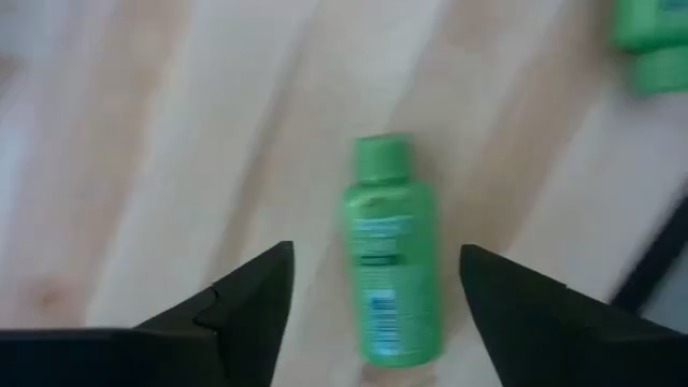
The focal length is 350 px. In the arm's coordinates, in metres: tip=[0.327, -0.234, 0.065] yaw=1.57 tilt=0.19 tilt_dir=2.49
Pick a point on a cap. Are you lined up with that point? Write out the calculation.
Cap: pixel (383, 152)
Where the gripper would land: (364, 231)
Gap right in the picture ≈ 0.007 m
Gap up in the picture ≈ 0.031 m
Picture right, in the arm's axes = (cos(yaw), sin(yaw)) = (cos(1.57), sin(1.57)) = (0.001, 1.000)
Picture up, in the arm's axes = (-sin(yaw), cos(yaw)) = (-1.000, 0.001)
Move = gap right × picture right + gap up × picture up = 0.007 × (0.001, 1.000) + 0.031 × (-1.000, 0.001) = (-0.031, 0.007) m
Goal = tip + move = (0.327, -0.234) + (-0.031, 0.007) = (0.296, -0.227) m
Length of the move = √((-0.031)² + 0.007²) = 0.032 m
Lined up (within 0.02 m)? 0.032 ≥ 0.02, so no
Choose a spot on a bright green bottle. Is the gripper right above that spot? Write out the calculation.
Bright green bottle: pixel (390, 221)
Where the gripper would land: (364, 231)
Gap right in the picture ≈ 0.010 m
Gap up in the picture ≈ 0.004 m
Picture right, in the arm's axes = (cos(yaw), sin(yaw)) = (cos(1.57), sin(1.57)) = (0.001, 1.000)
Picture up, in the arm's axes = (-sin(yaw), cos(yaw)) = (-1.000, 0.001)
Move = gap right × picture right + gap up × picture up = 0.010 × (0.001, 1.000) + 0.004 × (-1.000, 0.001) = (-0.004, 0.010) m
Goal = tip + move = (0.327, -0.234) + (-0.004, 0.010) = (0.323, -0.224) m
Length of the move = √((-0.004)² + 0.010²) = 0.011 m
Lined up (within 0.02 m)? 0.011 < 0.02, so yes
